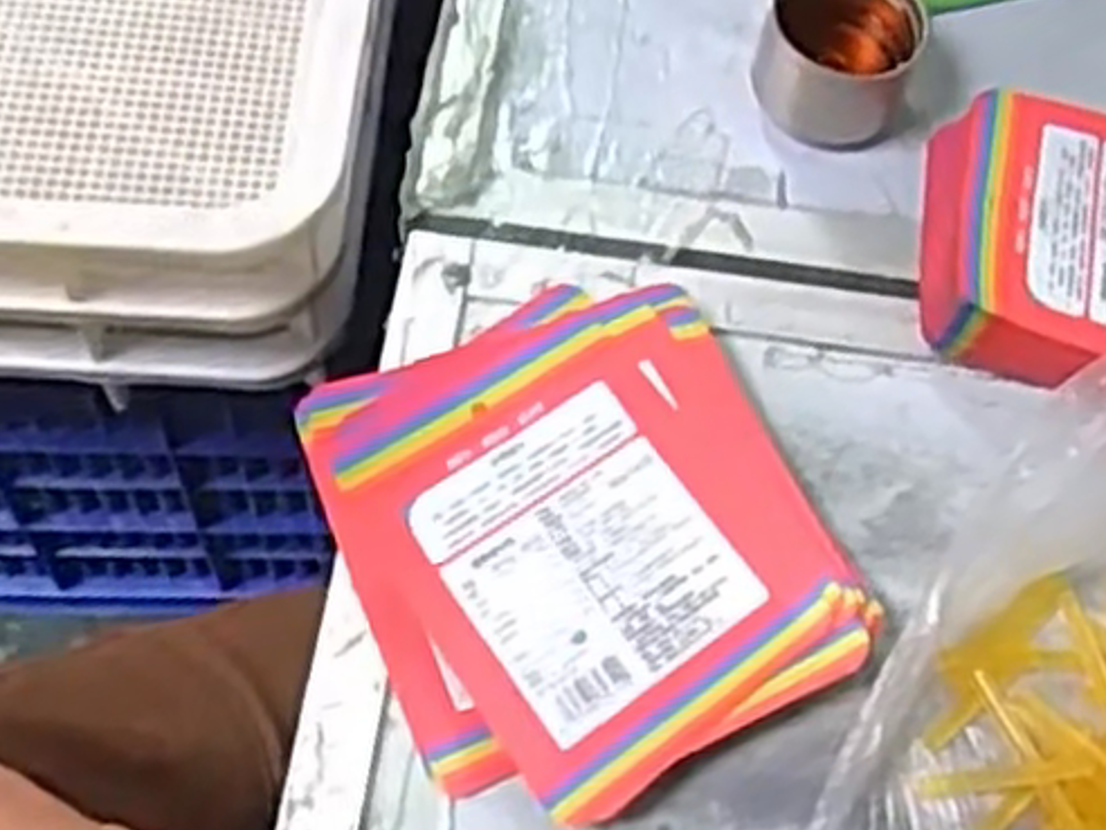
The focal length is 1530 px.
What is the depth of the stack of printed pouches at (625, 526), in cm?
51.4
